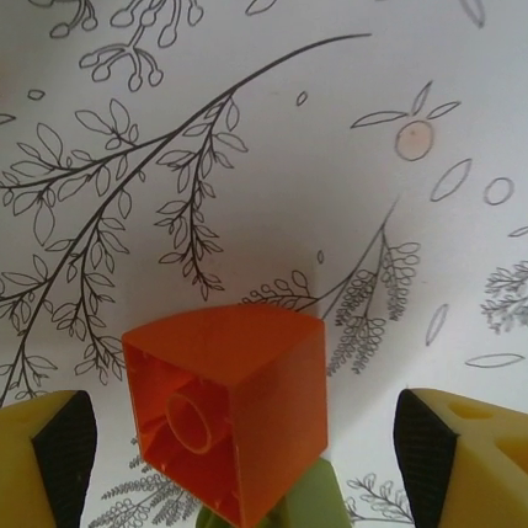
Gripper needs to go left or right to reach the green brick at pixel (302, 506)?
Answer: Relative to the end effector, the green brick at pixel (302, 506) falls on the right.
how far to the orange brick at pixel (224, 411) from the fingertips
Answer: From the end effector fingertips to the orange brick at pixel (224, 411) it is 9 millimeters.
